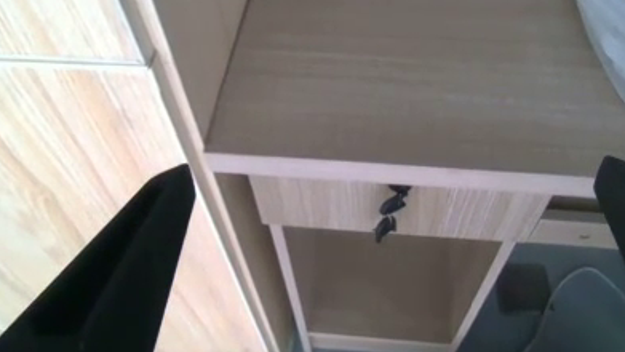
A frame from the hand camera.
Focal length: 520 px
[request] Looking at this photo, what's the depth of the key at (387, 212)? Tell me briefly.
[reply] Looking through the camera, the key at (387, 212) is about 19.1 inches away.
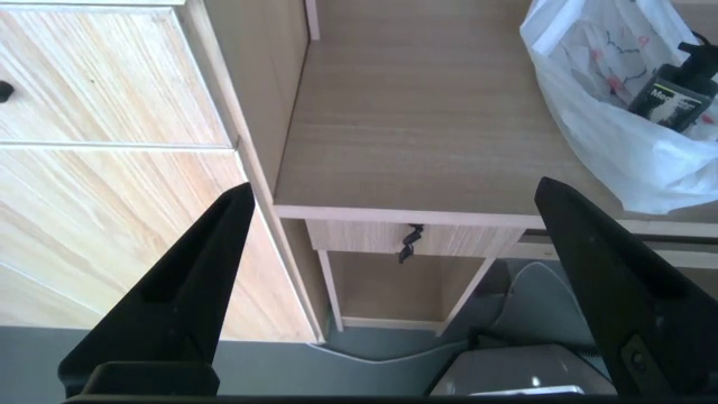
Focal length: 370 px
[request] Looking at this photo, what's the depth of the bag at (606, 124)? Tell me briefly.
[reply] Looking through the camera, the bag at (606, 124) is about 16.0 inches away.
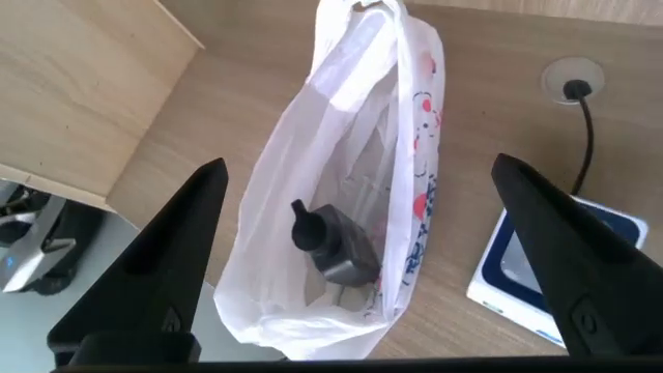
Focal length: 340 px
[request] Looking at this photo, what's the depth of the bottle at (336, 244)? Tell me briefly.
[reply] Looking through the camera, the bottle at (336, 244) is about 10.9 inches away.
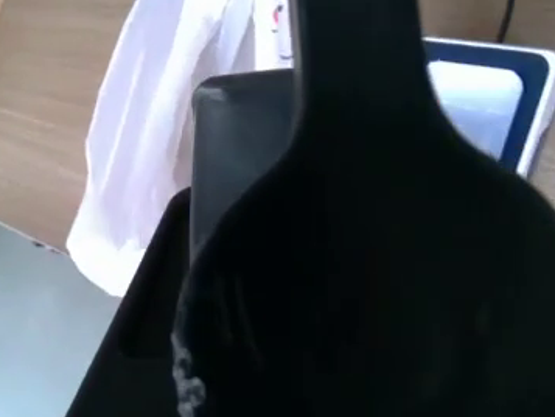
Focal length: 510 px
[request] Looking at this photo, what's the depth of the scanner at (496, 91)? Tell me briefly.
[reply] Looking through the camera, the scanner at (496, 91) is about 12.6 inches away.
